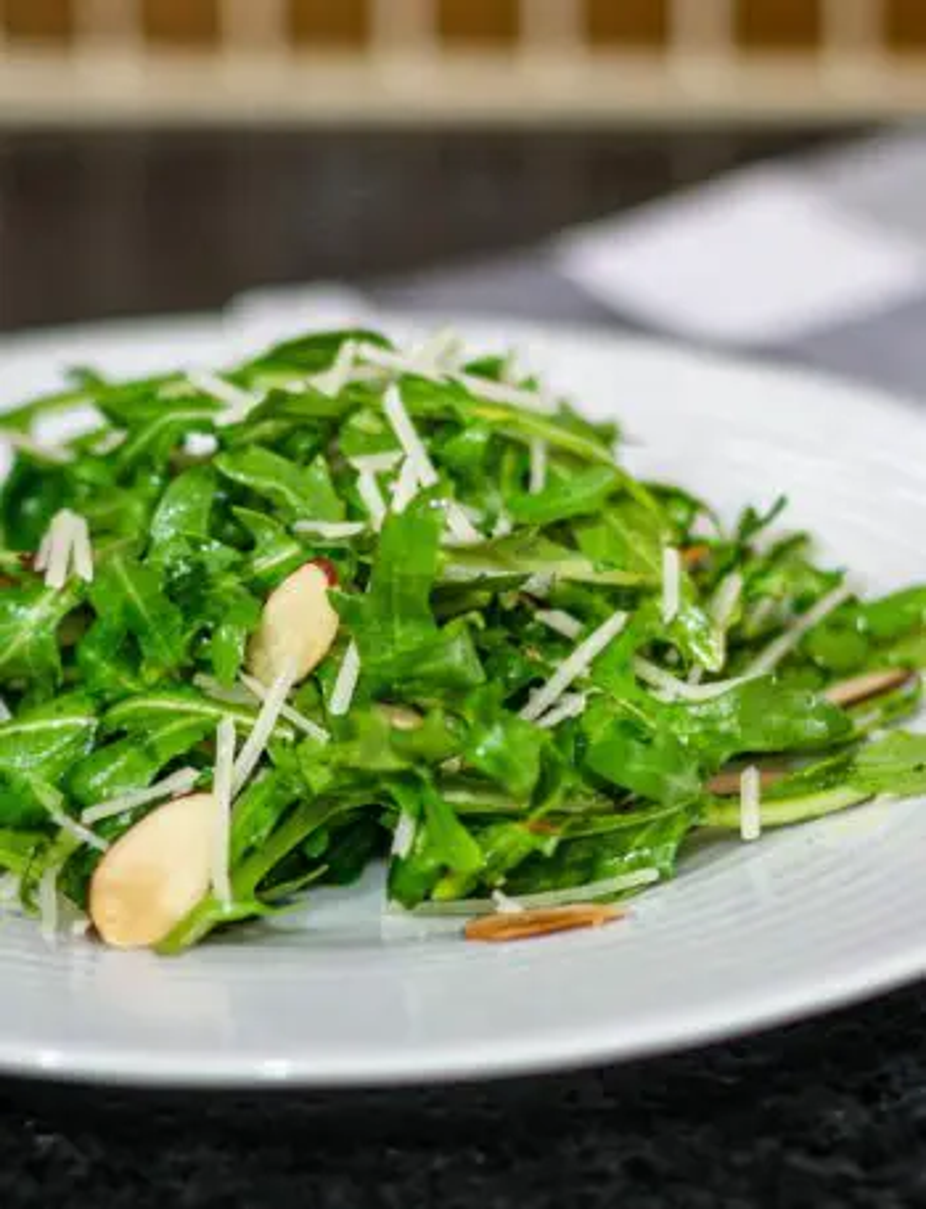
open gripper how much for the sliced almond @ (154, 874)? Tell me briefly.
Maybe 0.012 meters.
The shredded parmesan cheese @ (546, 895) width? Tell me briefly.
Best guess: 0.002 meters.
Can u tell how long the sliced almond @ (154, 874) is
Tell me briefly.
It comes to about 0.022 meters.
Please tell me the depth of the arugula leaf @ (141, 609) as seen from the camera. Tell me briefly.
Maybe 0.446 meters.
I'm curious how long the shredded parmesan cheese @ (546, 895) is. Tell me briefly.
My estimate is 0.031 meters.
